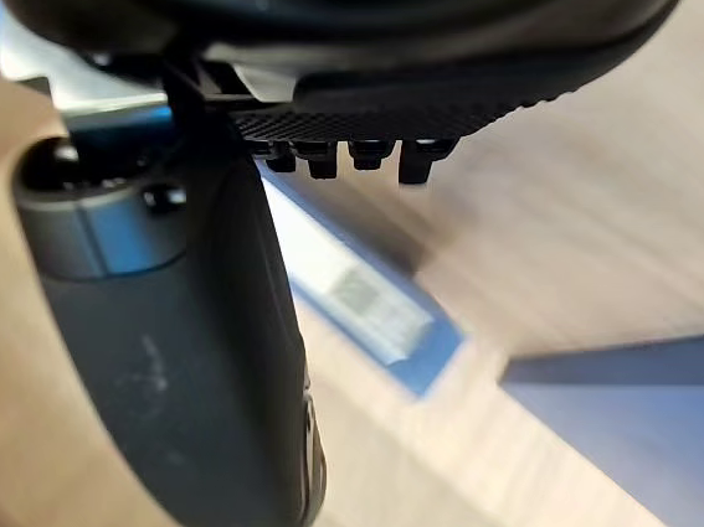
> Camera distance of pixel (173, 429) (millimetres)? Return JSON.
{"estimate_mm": 61}
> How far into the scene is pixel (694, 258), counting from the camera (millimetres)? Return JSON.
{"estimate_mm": 170}
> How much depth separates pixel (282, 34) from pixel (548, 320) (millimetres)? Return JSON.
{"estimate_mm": 243}
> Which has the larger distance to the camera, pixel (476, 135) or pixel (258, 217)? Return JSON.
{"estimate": "pixel (476, 135)"}
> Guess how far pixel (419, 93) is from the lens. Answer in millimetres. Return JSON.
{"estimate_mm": 54}
